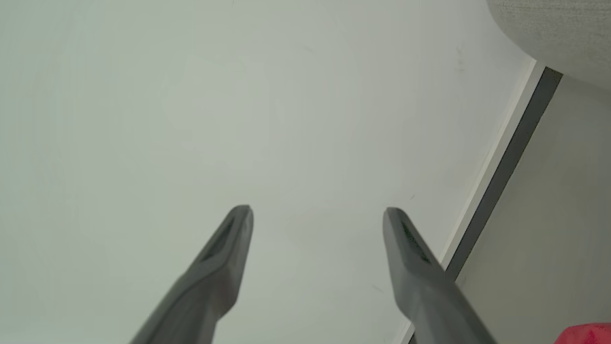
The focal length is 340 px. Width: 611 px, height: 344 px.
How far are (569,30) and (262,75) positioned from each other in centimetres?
45.9

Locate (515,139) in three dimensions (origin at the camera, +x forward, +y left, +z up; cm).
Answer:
(65.6, -42.7, 6.7)

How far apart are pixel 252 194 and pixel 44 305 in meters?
0.62

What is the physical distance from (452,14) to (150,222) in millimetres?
716

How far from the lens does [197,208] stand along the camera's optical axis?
721mm

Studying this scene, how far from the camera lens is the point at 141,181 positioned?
2.261ft

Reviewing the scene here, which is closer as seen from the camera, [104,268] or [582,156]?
[582,156]

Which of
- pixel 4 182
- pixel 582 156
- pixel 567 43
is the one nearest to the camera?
pixel 567 43

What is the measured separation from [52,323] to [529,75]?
4.083 feet

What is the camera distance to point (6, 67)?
1.913 ft

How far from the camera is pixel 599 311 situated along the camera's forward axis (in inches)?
17.93

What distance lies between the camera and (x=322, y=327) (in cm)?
89.2

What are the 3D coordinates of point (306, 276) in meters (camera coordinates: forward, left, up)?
(0.811, -0.002, -0.259)

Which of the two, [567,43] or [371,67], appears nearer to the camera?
[567,43]

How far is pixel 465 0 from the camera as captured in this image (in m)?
0.56

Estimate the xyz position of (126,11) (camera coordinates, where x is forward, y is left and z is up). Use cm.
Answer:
(55.6, 28.5, 25.6)

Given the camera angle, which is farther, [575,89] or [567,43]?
[575,89]

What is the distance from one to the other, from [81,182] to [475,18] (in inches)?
31.54

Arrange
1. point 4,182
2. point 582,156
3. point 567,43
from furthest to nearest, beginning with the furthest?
point 4,182 → point 582,156 → point 567,43

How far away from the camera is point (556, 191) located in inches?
22.71

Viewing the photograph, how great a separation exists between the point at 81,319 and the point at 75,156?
0.47 m

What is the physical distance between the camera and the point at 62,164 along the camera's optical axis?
665mm

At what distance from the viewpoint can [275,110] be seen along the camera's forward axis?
63.3 centimetres
